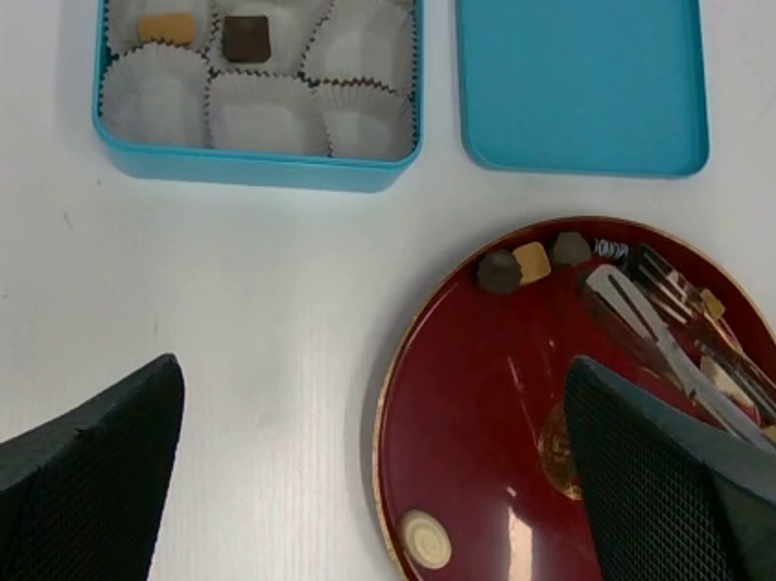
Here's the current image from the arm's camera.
1. My fingers vs the chocolate seen at 246,32: how far apart, left to right?
1. right by 82 mm
2. left by 82 mm
2
2. Compute the lateral displacement of the blue lid from the center of the fingertips.
1. left by 143 mm
2. right by 143 mm
2
3. What's the approach-axis offset to the blue box seen at 185,163 from the fingertips?
1. 1090 mm
2. 2359 mm
3. 233 mm
4. 503 mm
3
4. If the gripper moves 800 mm in the direction it points, is it still short of the blue lid, or not?
1. No
2. Yes
1
5. Is the target, the blue box seen at 185,163, left or right of where the fingers are?
1. left
2. right
1
6. is the plate seen at 470,434 left of the jaws
1. Yes
2. No
2
7. what's the forward distance to the chocolate seen at 246,32 from the fingertips along the gripper's axis
1. 219 mm
2. 322 mm
2
